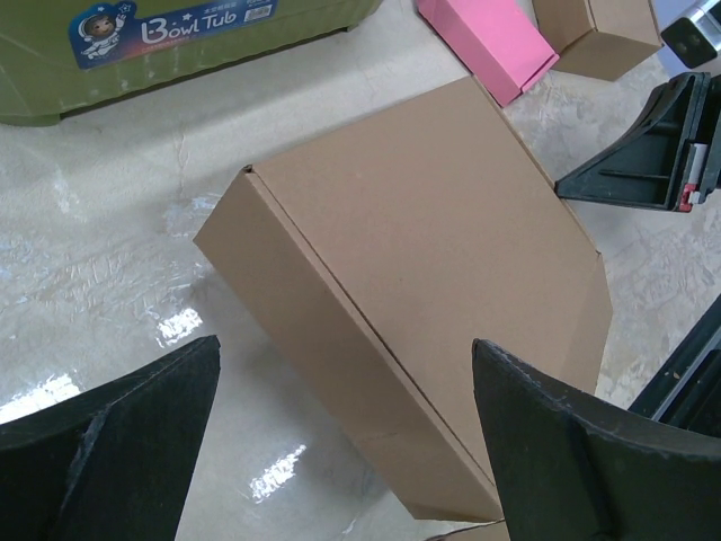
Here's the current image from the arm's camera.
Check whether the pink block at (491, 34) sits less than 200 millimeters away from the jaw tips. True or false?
false
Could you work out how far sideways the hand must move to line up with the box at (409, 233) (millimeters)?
30 millimeters to the right
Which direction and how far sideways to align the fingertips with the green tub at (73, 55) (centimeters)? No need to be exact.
14 centimeters to the left
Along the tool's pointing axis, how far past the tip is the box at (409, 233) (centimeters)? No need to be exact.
8 centimeters
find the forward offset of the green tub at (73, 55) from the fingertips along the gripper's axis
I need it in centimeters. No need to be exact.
14 centimeters
